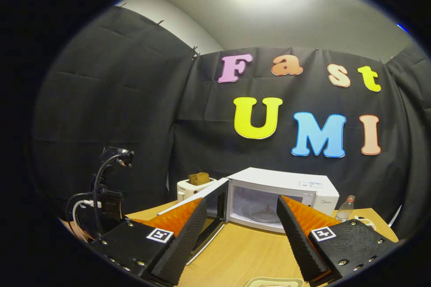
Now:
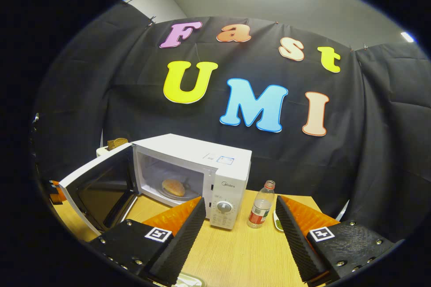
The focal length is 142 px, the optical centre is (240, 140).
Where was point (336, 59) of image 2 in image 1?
[374, 78]
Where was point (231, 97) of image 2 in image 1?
[299, 130]
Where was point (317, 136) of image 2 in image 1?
[374, 155]
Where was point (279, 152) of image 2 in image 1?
[345, 174]
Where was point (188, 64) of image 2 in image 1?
[254, 100]
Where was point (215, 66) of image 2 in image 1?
[280, 101]
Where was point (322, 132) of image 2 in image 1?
[378, 150]
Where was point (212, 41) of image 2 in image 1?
[269, 75]
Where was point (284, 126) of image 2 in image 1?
[346, 151]
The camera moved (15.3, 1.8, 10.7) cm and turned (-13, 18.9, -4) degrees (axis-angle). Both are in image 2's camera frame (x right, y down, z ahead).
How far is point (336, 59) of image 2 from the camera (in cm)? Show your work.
In image 1: (374, 78)
Lens distortion: too large to triangulate
Depth: about 70.1 cm
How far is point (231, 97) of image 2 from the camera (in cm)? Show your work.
In image 1: (299, 130)
Lens distortion: too large to triangulate
Depth: about 78.2 cm
